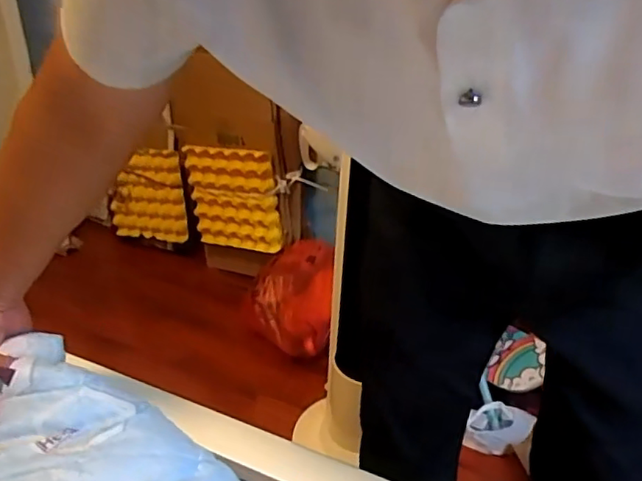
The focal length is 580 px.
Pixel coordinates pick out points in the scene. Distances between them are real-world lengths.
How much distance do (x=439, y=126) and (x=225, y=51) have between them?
124 mm

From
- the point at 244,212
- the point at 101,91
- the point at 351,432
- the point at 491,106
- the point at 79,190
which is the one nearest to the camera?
the point at 491,106

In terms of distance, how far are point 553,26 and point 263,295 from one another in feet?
4.341

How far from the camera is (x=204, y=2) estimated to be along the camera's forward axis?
28.9 centimetres

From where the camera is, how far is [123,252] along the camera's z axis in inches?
74.27

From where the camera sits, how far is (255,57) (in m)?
0.320

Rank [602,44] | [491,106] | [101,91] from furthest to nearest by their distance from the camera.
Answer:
[101,91] > [491,106] > [602,44]

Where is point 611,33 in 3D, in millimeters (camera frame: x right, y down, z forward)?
(104, -74, 212)

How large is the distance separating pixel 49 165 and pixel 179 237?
1384 millimetres

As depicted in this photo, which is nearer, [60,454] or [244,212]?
[60,454]

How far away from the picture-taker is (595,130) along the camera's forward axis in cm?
24.1

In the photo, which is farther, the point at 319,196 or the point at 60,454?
the point at 319,196

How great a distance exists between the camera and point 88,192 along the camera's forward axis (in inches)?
19.79

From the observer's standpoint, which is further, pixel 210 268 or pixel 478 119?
pixel 210 268

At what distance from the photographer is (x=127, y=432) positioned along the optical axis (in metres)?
0.528

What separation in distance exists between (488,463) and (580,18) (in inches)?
46.29

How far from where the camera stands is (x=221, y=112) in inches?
63.93

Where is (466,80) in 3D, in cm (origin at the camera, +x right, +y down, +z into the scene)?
(6.0, -6.6, 24.6)

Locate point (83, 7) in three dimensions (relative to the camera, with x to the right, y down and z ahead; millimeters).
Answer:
(-141, -138, 361)

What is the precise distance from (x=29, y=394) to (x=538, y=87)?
51.5 cm

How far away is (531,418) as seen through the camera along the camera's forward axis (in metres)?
1.176

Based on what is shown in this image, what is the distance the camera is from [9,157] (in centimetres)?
49.1
